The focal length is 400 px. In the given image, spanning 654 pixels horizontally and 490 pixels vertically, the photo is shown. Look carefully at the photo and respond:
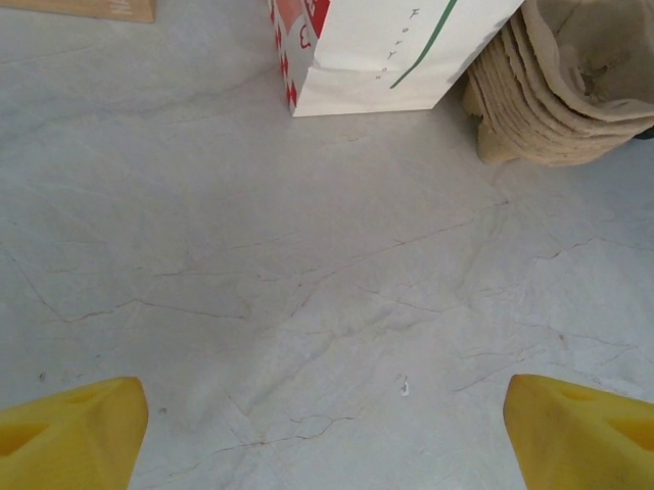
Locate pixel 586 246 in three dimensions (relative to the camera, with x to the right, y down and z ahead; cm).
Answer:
(20.6, 0.0, 31.0)

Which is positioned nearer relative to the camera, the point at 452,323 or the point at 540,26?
the point at 540,26

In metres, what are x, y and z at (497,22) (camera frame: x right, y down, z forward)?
(0.098, -0.125, 0.222)

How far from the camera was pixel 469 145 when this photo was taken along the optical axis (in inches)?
12.13

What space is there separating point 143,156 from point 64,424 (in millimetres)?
203

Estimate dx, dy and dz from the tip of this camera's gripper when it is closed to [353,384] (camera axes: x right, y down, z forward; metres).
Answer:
(0.018, 0.046, 0.141)

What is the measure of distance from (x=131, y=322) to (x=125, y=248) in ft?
0.136

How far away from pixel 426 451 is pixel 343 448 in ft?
0.168

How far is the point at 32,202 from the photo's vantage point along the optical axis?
0.218 metres

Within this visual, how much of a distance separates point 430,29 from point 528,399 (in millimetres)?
197

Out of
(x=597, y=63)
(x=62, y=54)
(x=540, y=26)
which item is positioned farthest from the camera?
(x=597, y=63)

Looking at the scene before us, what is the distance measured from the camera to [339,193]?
0.878 feet

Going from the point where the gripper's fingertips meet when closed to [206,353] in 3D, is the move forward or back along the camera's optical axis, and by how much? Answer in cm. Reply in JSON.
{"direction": "forward", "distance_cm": 12.6}

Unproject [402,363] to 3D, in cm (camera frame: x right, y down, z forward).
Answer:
(4.9, 7.2, 24.5)

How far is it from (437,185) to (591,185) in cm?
14.5

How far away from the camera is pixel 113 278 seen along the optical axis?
21.8 cm

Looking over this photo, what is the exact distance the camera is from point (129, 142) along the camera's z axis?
0.792 feet

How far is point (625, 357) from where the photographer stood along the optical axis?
11.39 inches

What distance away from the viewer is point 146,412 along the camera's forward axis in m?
0.094

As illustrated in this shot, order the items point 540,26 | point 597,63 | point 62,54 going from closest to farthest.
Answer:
point 540,26 < point 62,54 < point 597,63

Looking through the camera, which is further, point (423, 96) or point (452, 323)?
point (423, 96)

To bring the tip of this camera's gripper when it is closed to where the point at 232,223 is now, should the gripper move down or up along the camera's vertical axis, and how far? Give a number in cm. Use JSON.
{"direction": "up", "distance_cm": 4.9}

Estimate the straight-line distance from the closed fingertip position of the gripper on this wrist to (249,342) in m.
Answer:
0.141

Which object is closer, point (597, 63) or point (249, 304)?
point (249, 304)

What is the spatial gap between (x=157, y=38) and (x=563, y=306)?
339 millimetres

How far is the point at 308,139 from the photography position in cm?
27.4

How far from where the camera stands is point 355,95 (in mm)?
262
